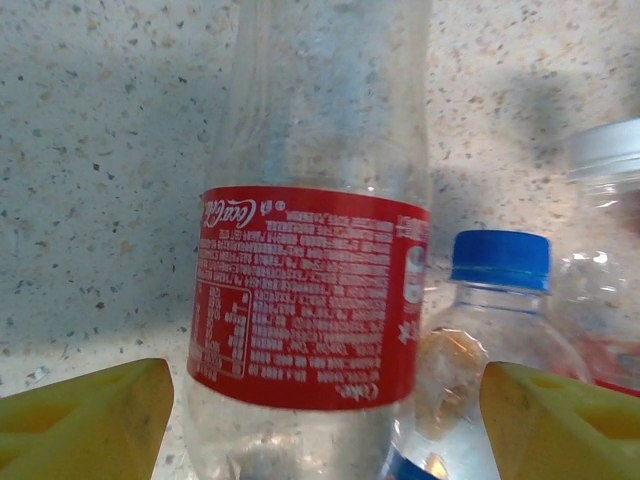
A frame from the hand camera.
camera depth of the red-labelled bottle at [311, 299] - 7.9 cm
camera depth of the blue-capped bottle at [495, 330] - 15.6 cm
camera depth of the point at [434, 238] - 15.2 cm
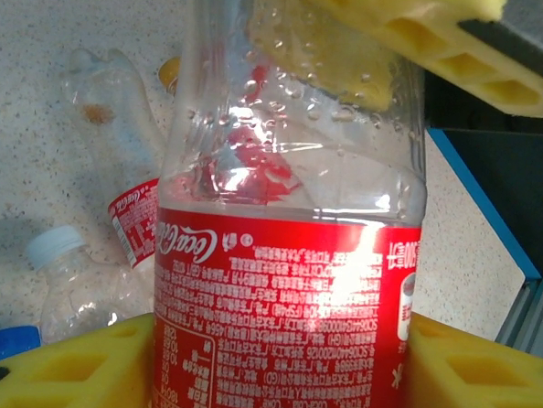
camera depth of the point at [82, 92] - 30.0 cm
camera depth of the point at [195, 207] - 6.4 cm
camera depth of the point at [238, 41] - 6.7 cm
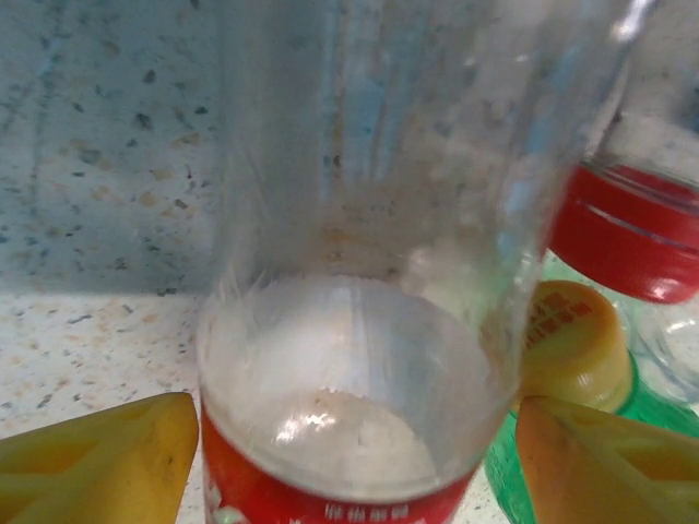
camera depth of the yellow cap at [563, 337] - 9.1 cm
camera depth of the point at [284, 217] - 10.4 cm
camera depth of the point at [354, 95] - 9.2 cm
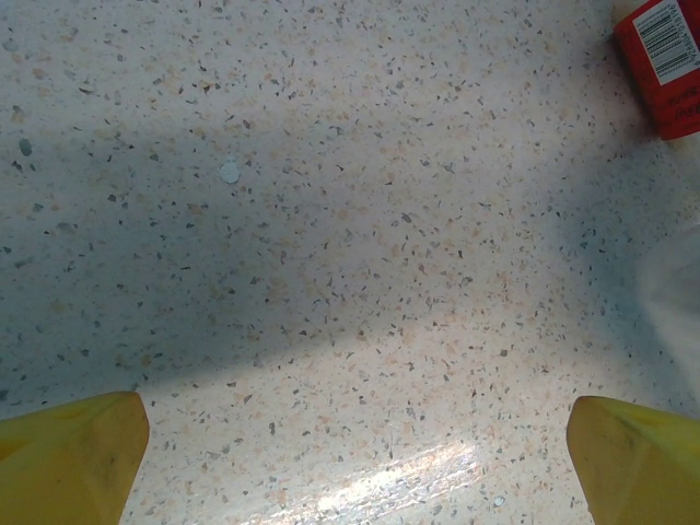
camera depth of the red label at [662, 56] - 20.6 cm
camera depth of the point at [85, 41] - 14.4 cm
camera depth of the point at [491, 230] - 19.1 cm
